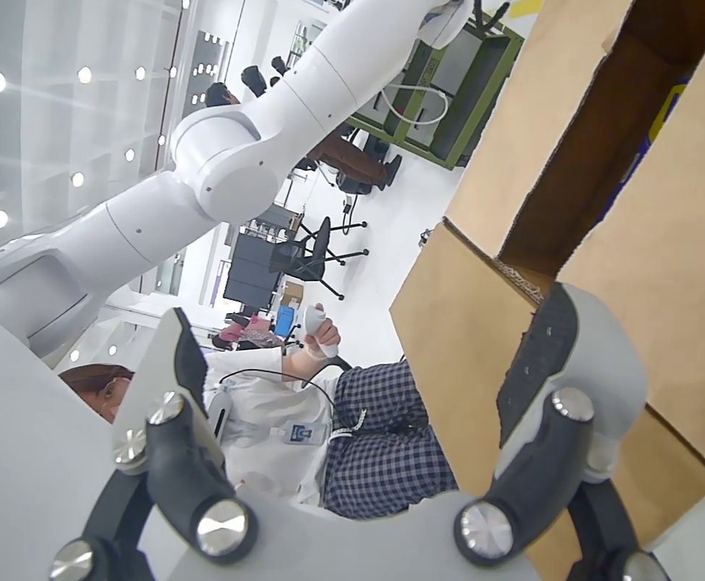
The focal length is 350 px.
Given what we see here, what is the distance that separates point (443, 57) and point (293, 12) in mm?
4660

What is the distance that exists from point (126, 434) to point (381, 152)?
118.36 inches

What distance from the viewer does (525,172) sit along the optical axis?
0.248m

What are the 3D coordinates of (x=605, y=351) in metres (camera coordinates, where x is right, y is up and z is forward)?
(0.058, -0.014, 0.075)

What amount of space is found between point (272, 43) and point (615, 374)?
6.574 m

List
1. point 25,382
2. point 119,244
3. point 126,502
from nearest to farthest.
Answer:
1. point 126,502
2. point 25,382
3. point 119,244

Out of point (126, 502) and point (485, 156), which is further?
point (485, 156)

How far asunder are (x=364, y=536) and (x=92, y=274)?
19.28 inches

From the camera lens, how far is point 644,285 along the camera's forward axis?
15.2 centimetres

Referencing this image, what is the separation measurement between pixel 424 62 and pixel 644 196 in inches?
73.31

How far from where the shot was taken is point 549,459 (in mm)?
62

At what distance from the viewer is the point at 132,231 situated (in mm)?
414

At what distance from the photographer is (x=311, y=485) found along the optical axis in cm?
86.6

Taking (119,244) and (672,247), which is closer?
(672,247)

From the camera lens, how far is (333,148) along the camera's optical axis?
2.589 m

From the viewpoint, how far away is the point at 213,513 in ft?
0.186

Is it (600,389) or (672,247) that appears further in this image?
(672,247)

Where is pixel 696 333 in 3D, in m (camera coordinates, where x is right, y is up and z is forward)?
(0.140, -0.018, 0.127)

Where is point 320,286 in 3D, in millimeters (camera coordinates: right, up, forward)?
(-404, 48, 3940)

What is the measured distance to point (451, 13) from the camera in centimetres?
37.3

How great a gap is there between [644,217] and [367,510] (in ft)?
2.824

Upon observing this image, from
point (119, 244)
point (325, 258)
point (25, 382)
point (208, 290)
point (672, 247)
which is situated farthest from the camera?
point (208, 290)

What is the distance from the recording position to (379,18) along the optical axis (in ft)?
1.127
